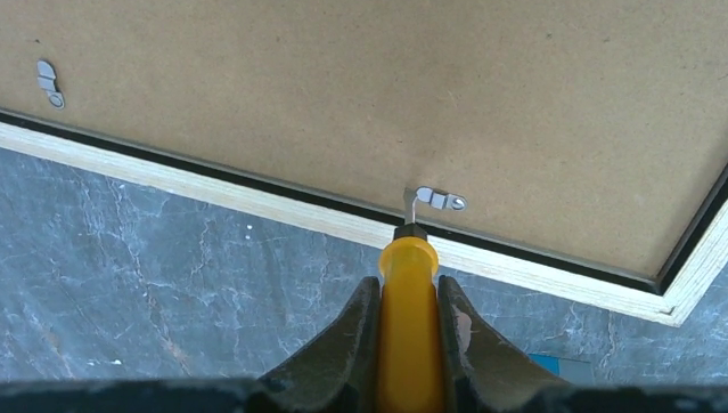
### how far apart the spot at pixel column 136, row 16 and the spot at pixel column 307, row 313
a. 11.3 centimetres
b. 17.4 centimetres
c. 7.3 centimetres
b

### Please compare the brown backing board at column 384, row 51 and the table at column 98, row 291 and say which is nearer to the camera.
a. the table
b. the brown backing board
b

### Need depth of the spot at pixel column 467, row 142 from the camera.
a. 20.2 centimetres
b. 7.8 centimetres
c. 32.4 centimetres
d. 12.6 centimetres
a

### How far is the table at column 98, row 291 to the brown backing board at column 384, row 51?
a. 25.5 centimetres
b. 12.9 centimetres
a

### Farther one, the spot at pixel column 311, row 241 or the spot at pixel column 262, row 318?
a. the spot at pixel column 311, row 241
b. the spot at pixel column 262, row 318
b

